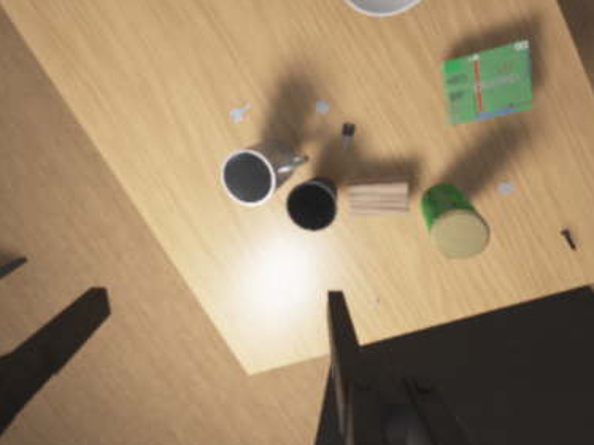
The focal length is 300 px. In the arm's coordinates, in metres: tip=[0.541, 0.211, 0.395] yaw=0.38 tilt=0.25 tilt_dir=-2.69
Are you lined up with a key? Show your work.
Key: at (348, 132)
Spot straight below the gripper: (343, 144)
Gap right in the image: about 0.006 m
Gap up in the image: about 0.019 m
Image right, in the arm's axes = (cos(yaw), sin(yaw)) = (cos(0.38), sin(0.38)) = (0.929, 0.371)
Image up, in the arm's axes = (-sin(yaw), cos(yaw)) = (-0.371, 0.929)
Move = gap right * image right + gap up * image up = 0.006 * (0.929, 0.371) + 0.019 * (-0.371, 0.929) = (-0.001, 0.020) m
New position = tip + move = (0.541, 0.211) + (-0.001, 0.020) = (0.540, 0.231) m
Distance to move = sqrt((-0.001)^2 + 0.020^2) = 0.02002 m
Lined up (within 0.02 m)? 0.02002 >= 0.02, so no
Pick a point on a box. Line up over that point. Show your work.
Box: at (488, 83)
Spot straight below the gripper: (343, 144)
Gap right in the image: about 0.185 m
Gap up in the image: about 0.093 m
Image right, in the arm's axes = (cos(yaw), sin(yaw)) = (cos(0.38), sin(0.38)) = (0.929, 0.371)
Image up, in the arm's axes = (-sin(yaw), cos(yaw)) = (-0.371, 0.929)
Move = gap right * image right + gap up * image up = 0.185 * (0.929, 0.371) + 0.093 * (-0.371, 0.929) = (0.137, 0.155) m
New position = tip + move = (0.541, 0.211) + (0.137, 0.155) = (0.678, 0.366) m
Distance to move = sqrt(0.137^2 + 0.155^2) = 0.207 m
Lined up to begin with (within 0.02 m)? 0.207 >= 0.02, so no
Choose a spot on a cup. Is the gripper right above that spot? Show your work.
Cup: at (313, 204)
Spot straight below the gripper: (343, 144)
Gap right in the image: about -0.047 m
Gap up in the image: about -0.106 m
Image right, in the arm's axes = (cos(yaw), sin(yaw)) = (cos(0.38), sin(0.38)) = (0.929, 0.371)
Image up, in the arm's axes = (-sin(yaw), cos(yaw)) = (-0.371, 0.929)
Move = gap right * image right + gap up * image up = -0.047 * (0.929, 0.371) + (-0.106) * (-0.371, 0.929) = (-0.004, -0.116) m
New position = tip + move = (0.541, 0.211) + (-0.004, -0.116) = (0.537, 0.095) m
Distance to move = sqrt((-0.004)^2 + (-0.116)^2) = 0.116 m
Lined up (within 0.02 m)? 0.116 >= 0.02, so no
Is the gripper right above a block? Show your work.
Block: at (378, 196)
Spot straight below the gripper: (343, 144)
Gap right in the image: about 0.062 m
Gap up in the image: about -0.070 m
Image right, in the arm's axes = (cos(yaw), sin(yaw)) = (cos(0.38), sin(0.38)) = (0.929, 0.371)
Image up, in the arm's axes = (-sin(yaw), cos(yaw)) = (-0.371, 0.929)
Move = gap right * image right + gap up * image up = 0.062 * (0.929, 0.371) + (-0.070) * (-0.371, 0.929) = (0.084, -0.042) m
New position = tip + move = (0.541, 0.211) + (0.084, -0.042) = (0.625, 0.169) m
Distance to move = sqrt(0.084^2 + (-0.042)^2) = 0.094 m
Lined up (within 0.02 m)? 0.094 >= 0.02, so no
